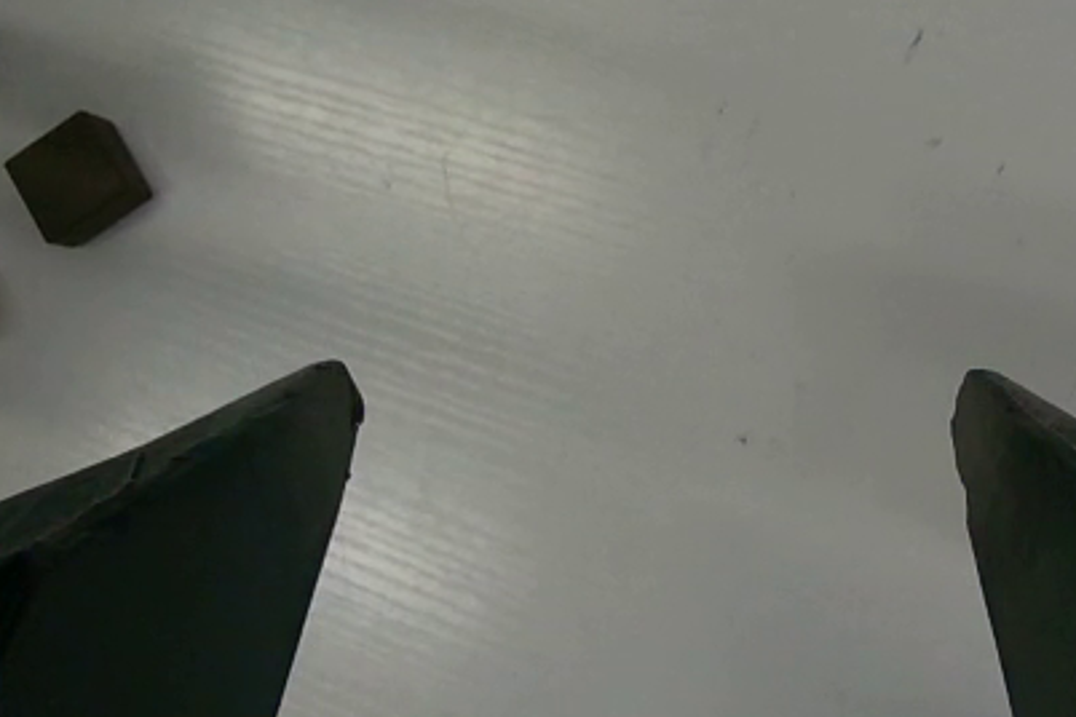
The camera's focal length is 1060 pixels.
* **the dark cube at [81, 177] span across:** 3.4 cm
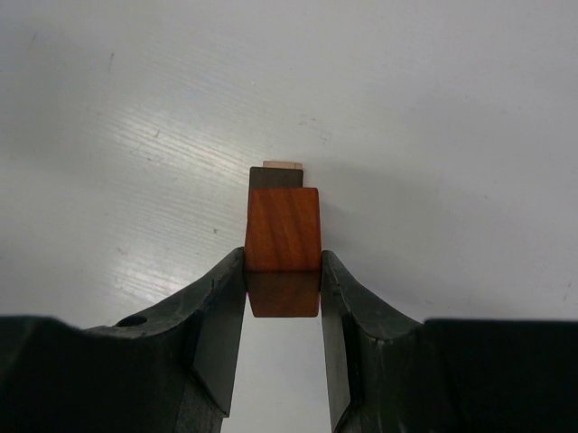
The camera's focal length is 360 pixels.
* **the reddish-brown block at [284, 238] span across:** 2.9 cm
